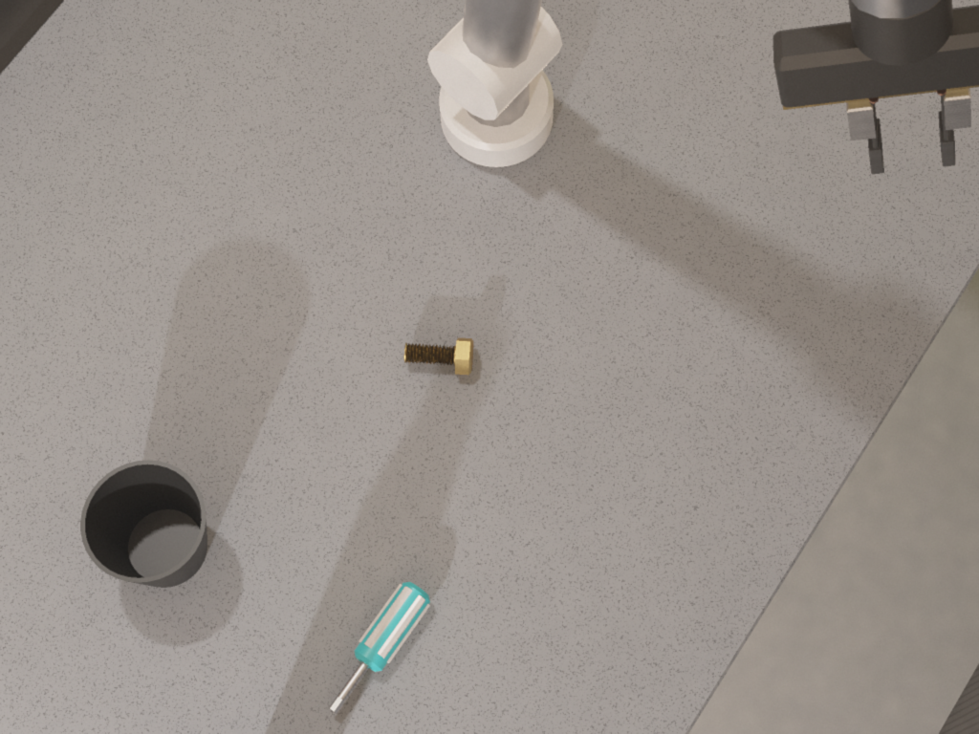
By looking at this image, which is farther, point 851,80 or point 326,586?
point 326,586

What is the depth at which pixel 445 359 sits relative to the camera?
120.1 cm

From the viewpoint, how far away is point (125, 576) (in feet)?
3.57

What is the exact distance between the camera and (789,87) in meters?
0.84

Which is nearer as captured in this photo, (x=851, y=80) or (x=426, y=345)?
(x=851, y=80)

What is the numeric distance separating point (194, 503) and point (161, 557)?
61 mm

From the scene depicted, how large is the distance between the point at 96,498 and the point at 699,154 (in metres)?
0.53

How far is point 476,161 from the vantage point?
1.27m

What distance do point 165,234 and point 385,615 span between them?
1.149 ft

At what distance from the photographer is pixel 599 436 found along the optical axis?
3.928 feet

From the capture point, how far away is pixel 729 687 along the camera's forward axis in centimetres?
199.9

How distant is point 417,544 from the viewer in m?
1.17

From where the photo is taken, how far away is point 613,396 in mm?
1207

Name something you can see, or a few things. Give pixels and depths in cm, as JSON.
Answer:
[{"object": "cup", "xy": [146, 525], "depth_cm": 117.6}]

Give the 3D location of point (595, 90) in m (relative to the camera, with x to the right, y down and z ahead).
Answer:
(0.084, -0.219, 1.293)

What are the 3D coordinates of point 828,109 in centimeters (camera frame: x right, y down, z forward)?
(26.7, -20.3, 128.4)

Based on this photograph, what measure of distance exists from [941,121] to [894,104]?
41.5 centimetres

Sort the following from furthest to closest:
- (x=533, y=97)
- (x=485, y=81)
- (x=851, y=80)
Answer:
1. (x=533, y=97)
2. (x=485, y=81)
3. (x=851, y=80)
